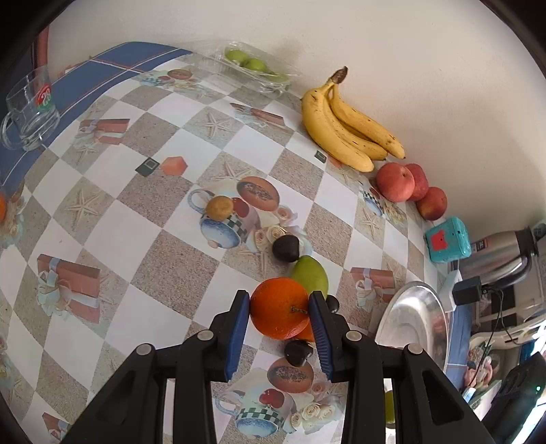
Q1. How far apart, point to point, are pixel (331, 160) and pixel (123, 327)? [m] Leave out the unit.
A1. 0.36

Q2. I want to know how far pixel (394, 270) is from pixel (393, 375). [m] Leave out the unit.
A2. 0.27

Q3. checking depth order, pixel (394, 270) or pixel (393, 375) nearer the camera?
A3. pixel (393, 375)

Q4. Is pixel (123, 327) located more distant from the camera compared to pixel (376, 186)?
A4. no

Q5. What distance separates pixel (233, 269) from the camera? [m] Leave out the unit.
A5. 0.20

